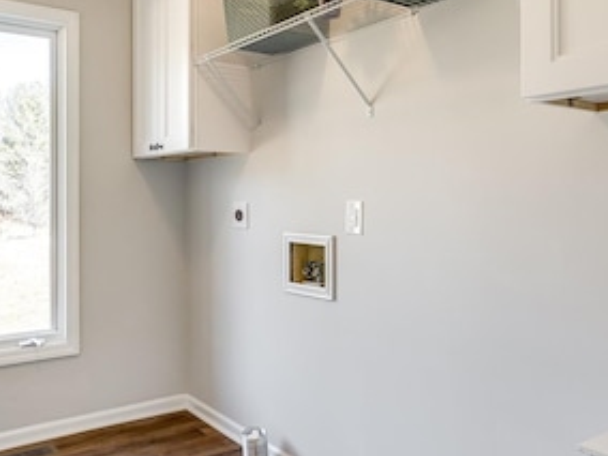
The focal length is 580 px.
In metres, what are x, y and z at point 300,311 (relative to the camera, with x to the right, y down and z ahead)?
(-0.04, 0.35, 2.57)

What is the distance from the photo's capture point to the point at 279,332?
2.70 m

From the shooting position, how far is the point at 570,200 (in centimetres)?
172

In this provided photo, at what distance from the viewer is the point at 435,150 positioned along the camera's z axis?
2028mm

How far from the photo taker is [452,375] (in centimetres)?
203

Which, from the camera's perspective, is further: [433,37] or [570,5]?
[433,37]

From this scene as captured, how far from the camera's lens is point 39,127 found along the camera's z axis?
9.23 ft

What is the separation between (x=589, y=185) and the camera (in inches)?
66.2

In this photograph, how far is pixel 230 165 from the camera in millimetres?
2922

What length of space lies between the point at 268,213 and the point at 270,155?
27cm

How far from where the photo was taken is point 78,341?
2.92m

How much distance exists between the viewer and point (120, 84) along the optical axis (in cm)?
300

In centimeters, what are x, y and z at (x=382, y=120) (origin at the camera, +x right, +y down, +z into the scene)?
(27, -40, 219)

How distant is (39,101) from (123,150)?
0.50 meters

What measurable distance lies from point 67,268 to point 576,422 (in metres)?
2.27

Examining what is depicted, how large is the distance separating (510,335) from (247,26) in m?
1.51

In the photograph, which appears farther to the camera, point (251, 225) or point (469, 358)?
point (251, 225)

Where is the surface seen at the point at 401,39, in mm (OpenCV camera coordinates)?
(324, -668, 2105)

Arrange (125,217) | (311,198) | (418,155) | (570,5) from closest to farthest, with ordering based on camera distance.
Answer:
1. (570,5)
2. (418,155)
3. (311,198)
4. (125,217)

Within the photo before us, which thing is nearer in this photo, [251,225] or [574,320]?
[574,320]

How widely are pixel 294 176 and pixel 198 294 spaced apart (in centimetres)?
107

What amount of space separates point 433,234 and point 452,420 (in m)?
0.60

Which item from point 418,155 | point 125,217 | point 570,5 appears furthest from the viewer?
point 125,217
